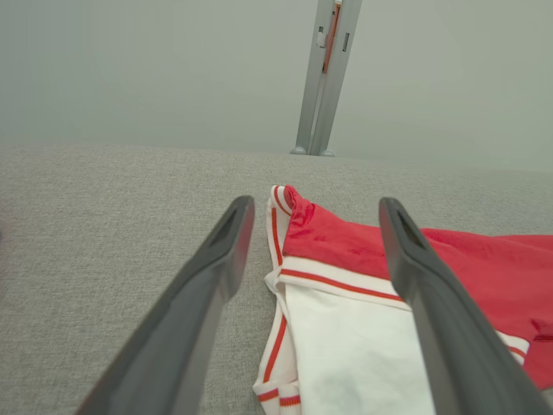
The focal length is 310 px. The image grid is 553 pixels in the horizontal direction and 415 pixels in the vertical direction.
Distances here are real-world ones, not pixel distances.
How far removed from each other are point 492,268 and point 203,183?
27.7 cm

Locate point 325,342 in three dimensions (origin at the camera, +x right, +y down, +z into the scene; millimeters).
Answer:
(28, 77, 177)

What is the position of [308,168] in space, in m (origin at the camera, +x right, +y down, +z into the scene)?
(0.041, -0.050, 0.389)

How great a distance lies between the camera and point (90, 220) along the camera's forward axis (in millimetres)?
266

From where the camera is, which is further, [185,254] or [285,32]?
[285,32]

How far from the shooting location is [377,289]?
0.660ft

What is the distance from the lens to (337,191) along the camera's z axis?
0.343m

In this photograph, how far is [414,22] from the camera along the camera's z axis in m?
0.587

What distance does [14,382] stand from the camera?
0.167 meters

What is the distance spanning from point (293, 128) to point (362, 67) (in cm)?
20.2

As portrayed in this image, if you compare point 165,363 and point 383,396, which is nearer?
point 165,363

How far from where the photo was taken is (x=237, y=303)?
0.706ft

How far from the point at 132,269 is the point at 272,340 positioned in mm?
114

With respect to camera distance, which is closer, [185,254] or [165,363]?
[165,363]

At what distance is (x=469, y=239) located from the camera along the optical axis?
0.258 metres

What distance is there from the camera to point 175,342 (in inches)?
2.57

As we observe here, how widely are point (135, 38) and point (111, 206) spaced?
17.42 inches

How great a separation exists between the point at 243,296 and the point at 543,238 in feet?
0.976

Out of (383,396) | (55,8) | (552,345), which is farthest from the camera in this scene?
(55,8)

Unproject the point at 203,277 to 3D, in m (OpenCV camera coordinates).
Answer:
(-0.017, 0.016, 0.076)

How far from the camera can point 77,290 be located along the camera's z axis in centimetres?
21.2

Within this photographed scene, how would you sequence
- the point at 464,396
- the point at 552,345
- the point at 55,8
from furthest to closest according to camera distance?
1. the point at 55,8
2. the point at 552,345
3. the point at 464,396

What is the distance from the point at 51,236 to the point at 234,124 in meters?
0.497
